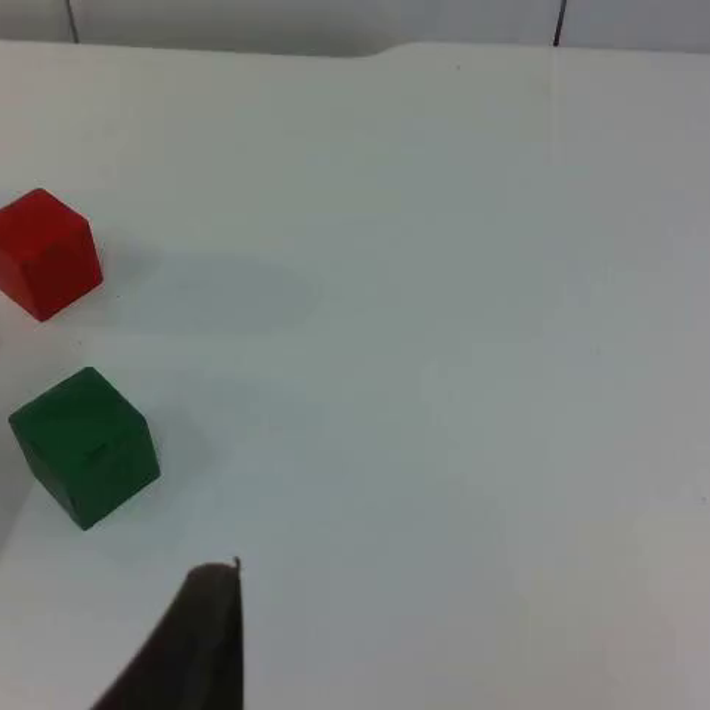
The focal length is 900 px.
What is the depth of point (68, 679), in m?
0.40
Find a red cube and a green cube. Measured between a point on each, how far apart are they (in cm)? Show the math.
Red cube: at (39, 252), depth ≈ 51.0 cm
Green cube: at (86, 445), depth ≈ 41.9 cm
Gap across the image ≈ 11.3 cm
Depth gap = 51.0 − 41.9 = 9.1 cm
Distance = √(gap across the image² + depth gap²) = √(11.3² + 9.1²) = 14.5 cm
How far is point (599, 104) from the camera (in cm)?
66.6
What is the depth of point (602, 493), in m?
0.45
